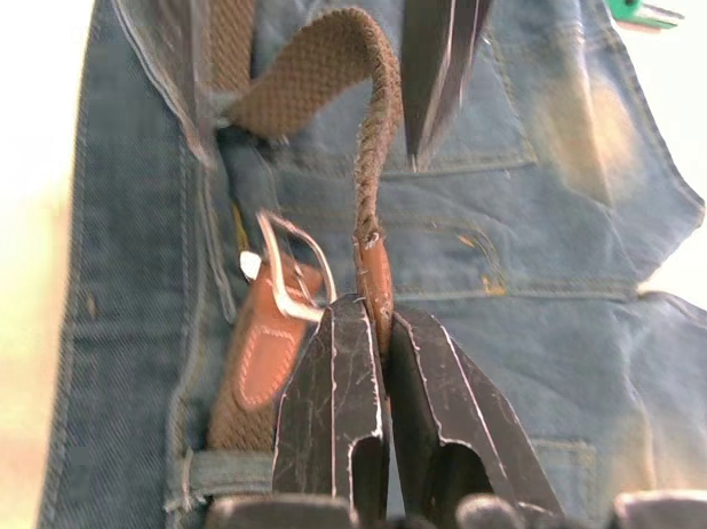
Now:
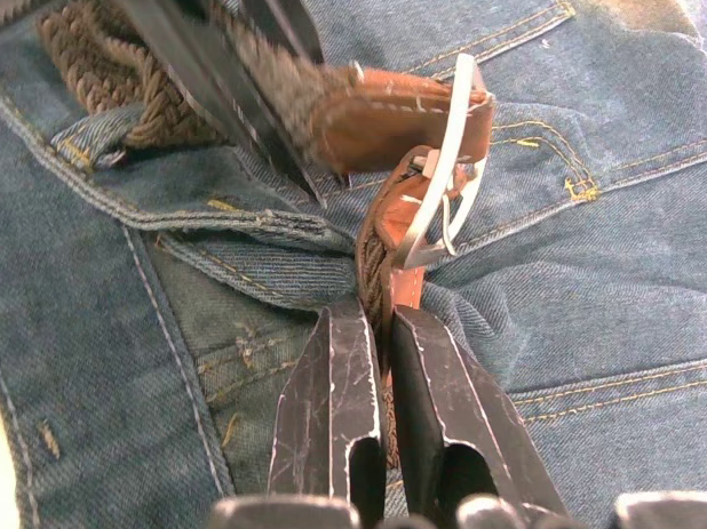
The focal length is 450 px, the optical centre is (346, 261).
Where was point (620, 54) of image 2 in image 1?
[557, 201]
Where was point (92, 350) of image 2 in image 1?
[136, 263]
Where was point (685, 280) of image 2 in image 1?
[543, 374]
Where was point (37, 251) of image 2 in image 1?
[123, 188]
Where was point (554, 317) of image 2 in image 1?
hidden
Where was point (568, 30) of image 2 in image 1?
[527, 171]
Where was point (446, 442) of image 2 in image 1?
on the gripper
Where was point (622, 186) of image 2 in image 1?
[524, 295]
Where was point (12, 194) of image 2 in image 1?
[120, 146]
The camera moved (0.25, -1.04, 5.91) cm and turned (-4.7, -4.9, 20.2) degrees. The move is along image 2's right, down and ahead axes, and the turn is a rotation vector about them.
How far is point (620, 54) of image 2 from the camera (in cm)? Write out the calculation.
Match in image 1: (557, 201)
Lens distortion: small
With the camera's turn undone = (557, 201) rotated by (4.7, 4.9, -20.2) degrees = (567, 79)
Shift in x = 567 - 620 = -53 px
Pixels from centre = 567 - 346 = 221 px
Depth = (focal length * move right - pixels from centre * move ahead) / shift = (450 * 0.25 - 221 * 5.91) / (-53) = (112.5 - 1306.11) / (-53) = -1193.61 / (-53) = 22.5 cm
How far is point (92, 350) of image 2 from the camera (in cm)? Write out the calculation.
Match in image 1: (136, 263)
Lens distortion: small
With the camera's turn undone = (136, 263) rotated by (4.7, 4.9, -20.2) degrees = (188, 291)
Shift in x = 188 - 92 = 96 px
Pixels from centre = 188 - 346 = -158 px
Depth = (focal length * move right - pixels from centre * move ahead) / shift = (450 * 0.25 - (-158) * 5.91) / 96 = (112.5 - (-933.78)) / 96 = 1046.28 / 96 = 10.9 cm
